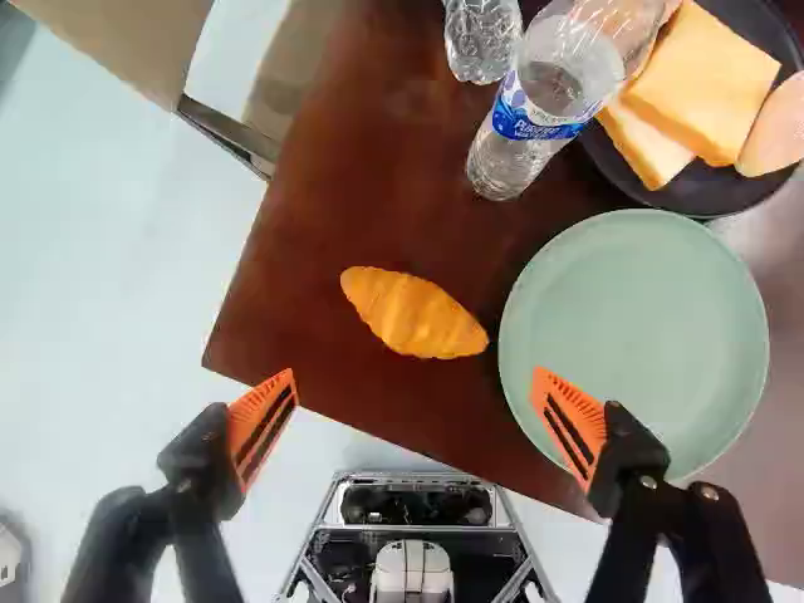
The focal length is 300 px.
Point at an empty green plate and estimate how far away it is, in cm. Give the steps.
Location: (641, 333)
Edges: (539, 450), (727, 249)
Apparent size = √((727 − 539)² + (450 − 249)²) = 275 px
Actual size ≈ 25.8 cm
Depth = focal length × actual size / apparent size = 300 × 25.8 / 275 = 28.1 cm
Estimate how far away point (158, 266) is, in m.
1.055
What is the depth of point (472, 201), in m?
0.297
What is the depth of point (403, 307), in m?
0.253
